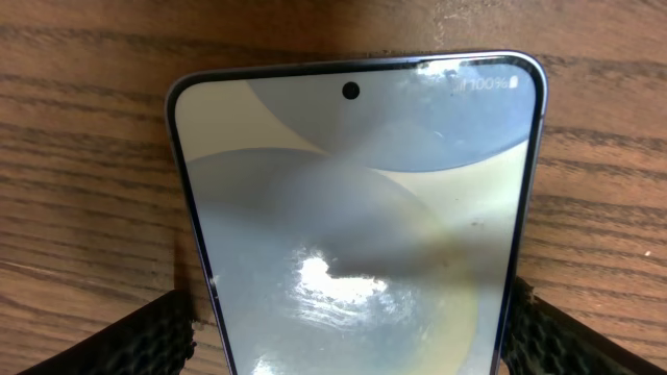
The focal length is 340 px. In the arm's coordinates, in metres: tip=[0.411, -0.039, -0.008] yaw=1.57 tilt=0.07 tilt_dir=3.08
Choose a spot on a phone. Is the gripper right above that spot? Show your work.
Phone: pixel (355, 161)
Where the gripper would land: (331, 307)
Offset right in the image ≈ 0.005 m
Offset up in the image ≈ 0.044 m
Image right, in the arm's axes = (cos(yaw), sin(yaw)) = (cos(1.57), sin(1.57)) = (0.001, 1.000)
Image up, in the arm's axes = (-sin(yaw), cos(yaw)) = (-1.000, 0.001)
Move = offset right × image right + offset up × image up = 0.005 × (0.001, 1.000) + 0.044 × (-1.000, 0.001) = (-0.044, 0.005) m
New position = tip + move = (0.411, -0.039) + (-0.044, 0.005) = (0.367, -0.034) m
Distance to move = √((-0.044)² + 0.005²) = 0.044 m
Lined up (within 0.02 m)? 0.044 ≥ 0.02, so no
